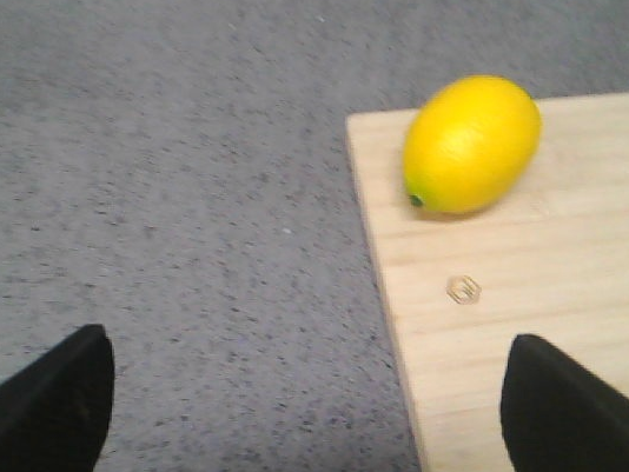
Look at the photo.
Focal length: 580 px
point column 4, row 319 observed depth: 12.1 inches.
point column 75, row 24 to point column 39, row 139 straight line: 4.9 inches.
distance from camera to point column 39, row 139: 14.9 inches.
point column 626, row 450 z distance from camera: 3.1 inches.
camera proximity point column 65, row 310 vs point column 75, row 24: Point column 65, row 310.
